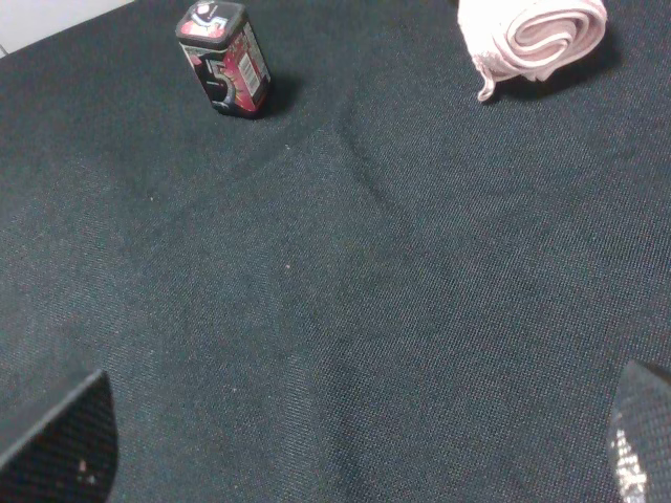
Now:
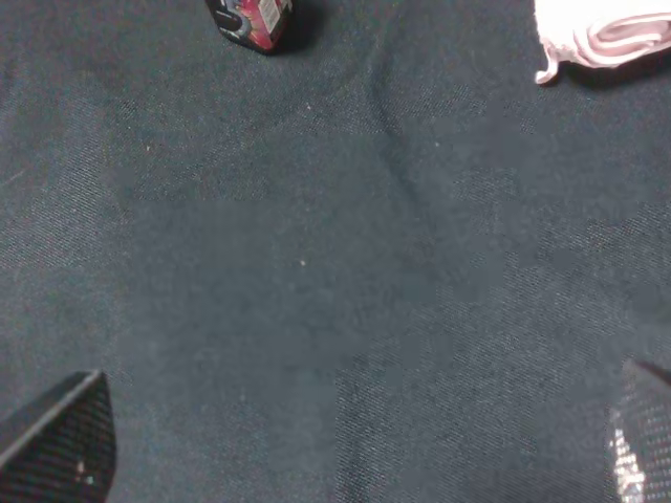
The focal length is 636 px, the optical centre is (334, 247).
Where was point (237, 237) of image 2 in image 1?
[228, 254]
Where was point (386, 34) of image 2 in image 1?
[350, 89]
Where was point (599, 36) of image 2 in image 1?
[516, 39]
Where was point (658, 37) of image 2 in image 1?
[569, 36]
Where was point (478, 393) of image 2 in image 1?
[462, 354]
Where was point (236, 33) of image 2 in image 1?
[224, 101]
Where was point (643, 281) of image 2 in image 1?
[603, 235]
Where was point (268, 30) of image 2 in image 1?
[250, 93]
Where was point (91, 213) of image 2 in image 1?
[100, 254]
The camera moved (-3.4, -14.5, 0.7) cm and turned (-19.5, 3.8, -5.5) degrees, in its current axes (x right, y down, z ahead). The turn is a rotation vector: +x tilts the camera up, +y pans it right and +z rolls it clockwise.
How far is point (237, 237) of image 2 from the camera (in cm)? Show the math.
In image 1: (228, 254)
Lens distortion: small
Without the rotation = (228, 254) rotated by (19.5, -3.8, 5.5) degrees = (187, 15)
Parallax in y = 15 − 237 = -222 px
Pixels from centre = 15 − 247 = -232 px
Depth = (focal length × move down − pixels from centre × move ahead) / parallax = (636 × (-14.5) − (-232) × 0.7) / (-222) = (-9222 − (-162.4)) / (-222) = -9059.6 / (-222) = 40.8 cm
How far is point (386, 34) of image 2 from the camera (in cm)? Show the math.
In image 1: (350, 89)
Lens distortion: small
Without the rotation = (350, 89) rotated by (19.5, -3.8, 5.5) degrees = (336, -172)
Parallax in y = -172 − 34 = -206 px
Pixels from centre = -172 − 247 = -419 px
Depth = (focal length × move down − pixels from centre × move ahead) / parallax = (636 × (-14.5) − (-419) × 0.7) / (-206) = (-9222 − (-293.3)) / (-206) = -8928.7 / (-206) = 43.3 cm
